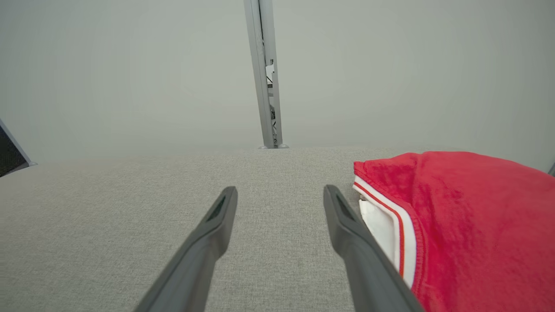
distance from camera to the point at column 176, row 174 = 37.2 centimetres.
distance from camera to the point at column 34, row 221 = 30.1 centimetres.
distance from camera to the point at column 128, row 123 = 72.3 centimetres.
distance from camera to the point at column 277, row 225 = 24.2 centimetres.
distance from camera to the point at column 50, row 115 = 72.4 centimetres.
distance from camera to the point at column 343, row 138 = 69.5 centimetres.
